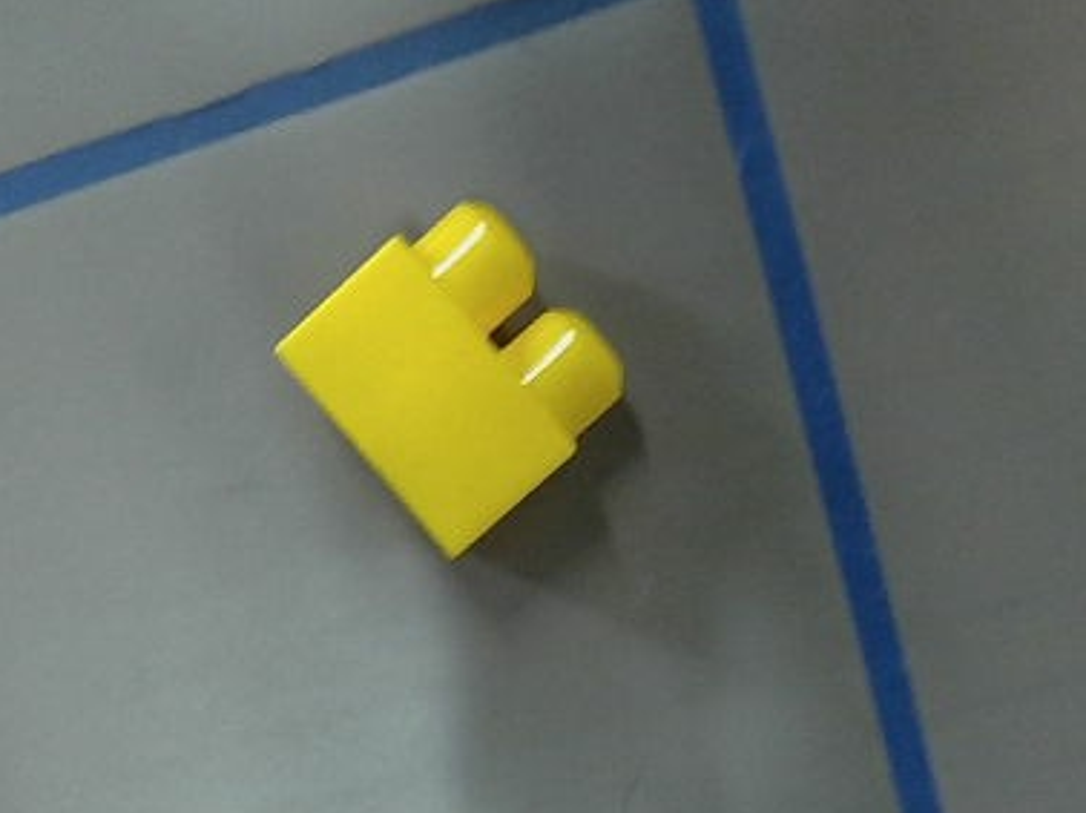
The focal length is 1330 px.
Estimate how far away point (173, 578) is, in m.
0.34
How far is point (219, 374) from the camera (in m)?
0.33
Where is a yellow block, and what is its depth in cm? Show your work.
Pixel: (461, 420)
Edges: (369, 261), (548, 474)
Size in the image = √((548 − 369)² + (474 − 261)²) = 278 px
True size ≈ 6.2 cm
Depth = focal length × true size / size in the image = 1330 × 6.2 / 278 = 29.7 cm
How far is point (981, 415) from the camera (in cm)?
32.3
